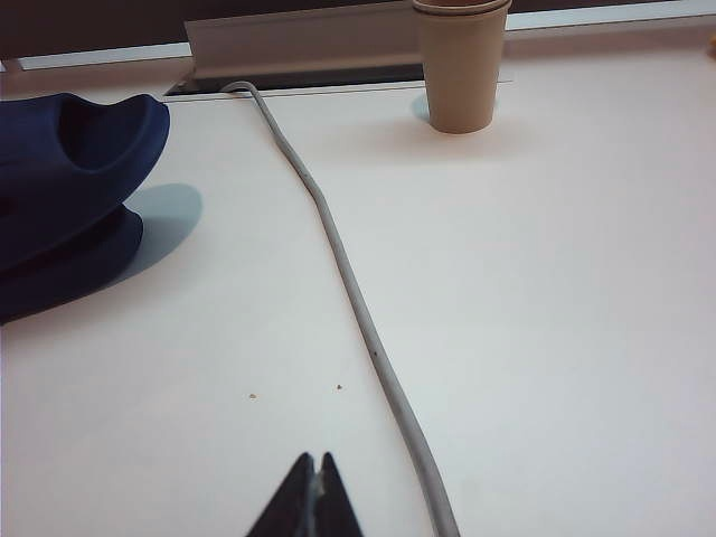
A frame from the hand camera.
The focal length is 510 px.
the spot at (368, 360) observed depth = 10 in
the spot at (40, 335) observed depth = 12 in
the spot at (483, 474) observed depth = 8 in
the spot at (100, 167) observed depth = 12 in
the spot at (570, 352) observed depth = 10 in
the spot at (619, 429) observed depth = 8 in
